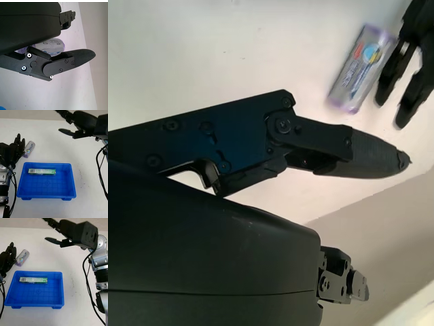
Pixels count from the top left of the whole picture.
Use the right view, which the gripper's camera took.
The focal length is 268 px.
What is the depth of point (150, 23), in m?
0.24
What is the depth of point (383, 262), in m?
0.69
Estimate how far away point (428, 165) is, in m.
0.81
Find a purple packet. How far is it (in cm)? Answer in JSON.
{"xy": [362, 67], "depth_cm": 35.0}
